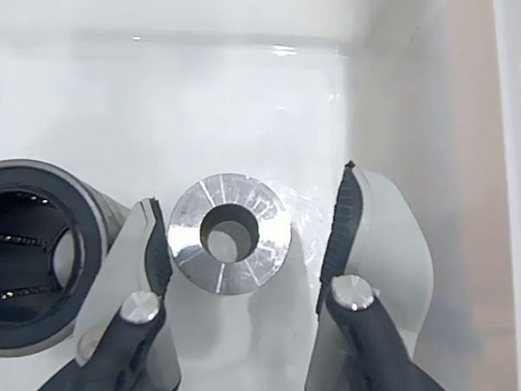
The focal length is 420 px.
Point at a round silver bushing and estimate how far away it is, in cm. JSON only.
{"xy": [228, 236], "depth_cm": 13.9}
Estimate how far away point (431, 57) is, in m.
0.13
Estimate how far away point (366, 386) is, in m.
0.07
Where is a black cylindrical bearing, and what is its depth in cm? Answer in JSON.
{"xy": [13, 245], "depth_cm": 13.6}
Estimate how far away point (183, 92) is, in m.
0.19
